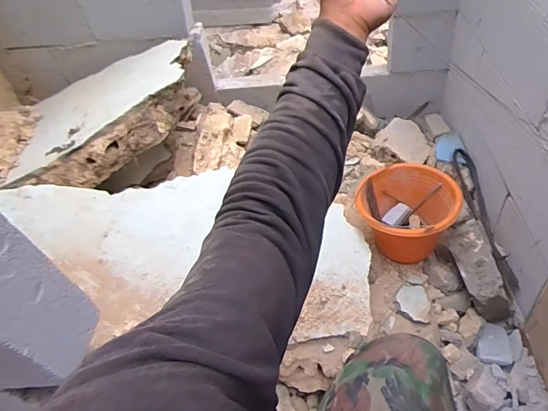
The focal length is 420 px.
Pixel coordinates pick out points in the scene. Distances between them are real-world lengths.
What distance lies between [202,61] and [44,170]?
0.653 metres

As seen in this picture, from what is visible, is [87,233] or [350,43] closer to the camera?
[350,43]

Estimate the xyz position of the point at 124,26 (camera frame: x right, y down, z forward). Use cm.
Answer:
(-45.8, -56.0, 136.1)

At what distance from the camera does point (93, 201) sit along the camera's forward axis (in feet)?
3.048

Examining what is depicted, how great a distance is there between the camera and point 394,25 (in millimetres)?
1309

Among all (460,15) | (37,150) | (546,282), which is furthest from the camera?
(460,15)

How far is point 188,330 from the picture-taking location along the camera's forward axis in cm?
28.7

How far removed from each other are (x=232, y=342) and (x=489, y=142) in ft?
3.420

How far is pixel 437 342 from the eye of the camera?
95.3cm

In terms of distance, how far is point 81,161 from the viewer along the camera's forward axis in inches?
38.66

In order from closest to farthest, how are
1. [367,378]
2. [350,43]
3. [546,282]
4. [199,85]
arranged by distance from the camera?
[350,43], [367,378], [546,282], [199,85]

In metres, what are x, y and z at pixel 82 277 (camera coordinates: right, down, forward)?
(-0.361, 0.137, 0.864)

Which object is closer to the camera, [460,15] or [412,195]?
[412,195]

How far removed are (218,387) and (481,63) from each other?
3.730 ft

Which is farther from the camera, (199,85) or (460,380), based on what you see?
(199,85)

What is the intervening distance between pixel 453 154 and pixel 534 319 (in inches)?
20.67

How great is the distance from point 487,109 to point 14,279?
113.5cm

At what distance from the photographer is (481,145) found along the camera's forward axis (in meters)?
1.157

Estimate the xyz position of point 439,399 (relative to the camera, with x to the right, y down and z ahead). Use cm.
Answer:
(26.0, 30.5, 62.8)

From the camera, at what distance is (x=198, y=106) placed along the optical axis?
4.811ft

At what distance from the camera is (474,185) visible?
47.57 inches

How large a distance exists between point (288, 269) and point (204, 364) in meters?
0.137

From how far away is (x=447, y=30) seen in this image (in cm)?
128.5
